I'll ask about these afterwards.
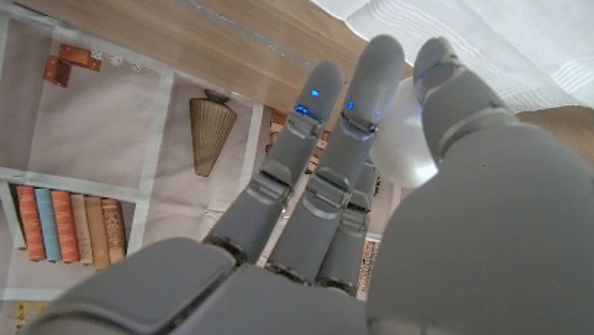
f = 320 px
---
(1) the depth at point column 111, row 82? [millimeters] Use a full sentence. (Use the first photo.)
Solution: From where the picture was taken, point column 111, row 82 is about 567 mm away.
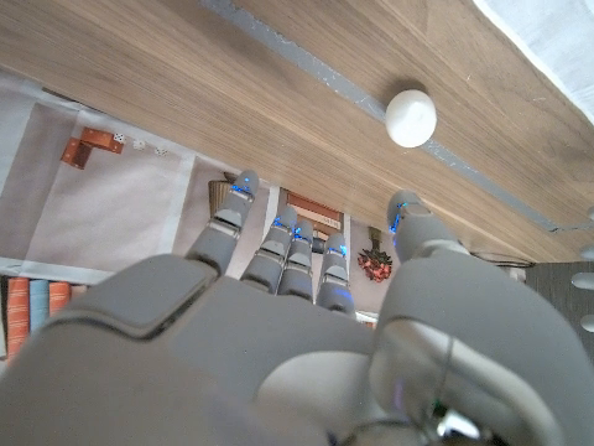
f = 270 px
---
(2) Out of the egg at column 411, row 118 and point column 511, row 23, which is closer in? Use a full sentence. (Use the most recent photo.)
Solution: Between the egg at column 411, row 118 and point column 511, row 23, the lens is nearest to point column 511, row 23.
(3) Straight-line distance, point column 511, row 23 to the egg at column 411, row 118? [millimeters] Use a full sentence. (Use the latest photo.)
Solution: The 3D distance between point column 511, row 23 and the egg at column 411, row 118 comes to 82 mm.
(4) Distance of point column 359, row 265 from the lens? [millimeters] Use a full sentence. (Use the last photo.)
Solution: From the lens, point column 359, row 265 is about 567 mm away.
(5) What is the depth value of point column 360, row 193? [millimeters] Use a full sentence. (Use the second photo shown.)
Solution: The image puts point column 360, row 193 at a depth of 477 mm.
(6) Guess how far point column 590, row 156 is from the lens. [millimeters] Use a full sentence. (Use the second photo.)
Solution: Measured from the camera, point column 590, row 156 is 278 mm away.
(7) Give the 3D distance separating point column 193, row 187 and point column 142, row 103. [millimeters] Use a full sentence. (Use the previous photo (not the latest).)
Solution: The direct distance between point column 193, row 187 and point column 142, row 103 works out to 143 mm.
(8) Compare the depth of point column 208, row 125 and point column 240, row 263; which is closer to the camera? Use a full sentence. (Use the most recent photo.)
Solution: Looking at point column 208, row 125 and point column 240, row 263, what sits nearer the lens is point column 208, row 125.
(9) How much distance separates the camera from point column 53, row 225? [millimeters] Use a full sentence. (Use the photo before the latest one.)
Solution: Relative to the camera, point column 53, row 225 sits at a depth of 543 mm.
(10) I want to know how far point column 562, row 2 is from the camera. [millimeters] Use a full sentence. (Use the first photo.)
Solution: Point column 562, row 2 sits 180 mm from the camera.
